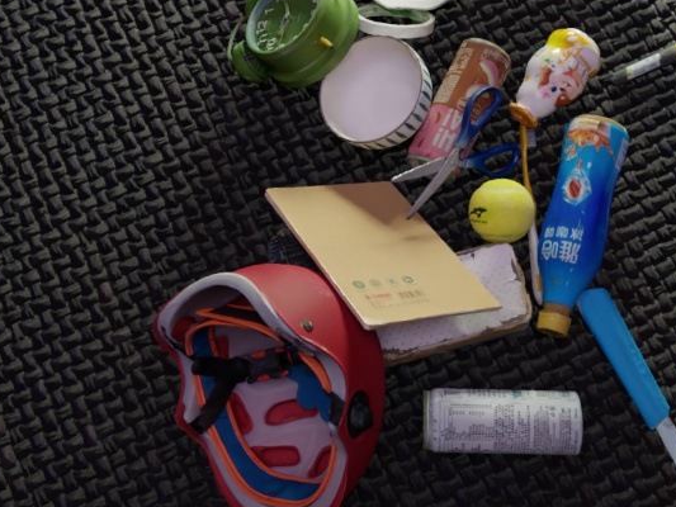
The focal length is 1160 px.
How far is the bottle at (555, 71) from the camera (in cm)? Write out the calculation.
Edge pixels: (590, 36), (519, 121)
Real size: about 11.5 cm
Size in pixels = sqrt((590 - 519)^2 + (121 - 36)^2) = 111 px
Distance = focal length * real size / size in pixels = 1160 * 11.5 / 111 = 120.2 cm
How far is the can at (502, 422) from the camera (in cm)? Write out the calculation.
Edge pixels: (423, 420), (582, 424)
Real size: about 14.9 cm
Size in pixels = sqrt((582 - 423)^2 + (424 - 420)^2) = 159 px
Distance = focal length * real size / size in pixels = 1160 * 14.9 / 159 = 108.7 cm
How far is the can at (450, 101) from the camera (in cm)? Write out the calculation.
Edge pixels: (482, 38), (413, 166)
Real size: about 14.9 cm
Size in pixels = sqrt((482 - 413)^2 + (166 - 38)^2) = 145 px
Distance = focal length * real size / size in pixels = 1160 * 14.9 / 145 = 119.2 cm
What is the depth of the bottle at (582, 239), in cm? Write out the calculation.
Edge pixels: (601, 116), (550, 335)
Real size: about 22.1 cm
Size in pixels = sqrt((601 - 550)^2 + (335 - 116)^2) = 225 px
Distance = focal length * real size / size in pixels = 1160 * 22.1 / 225 = 113.9 cm
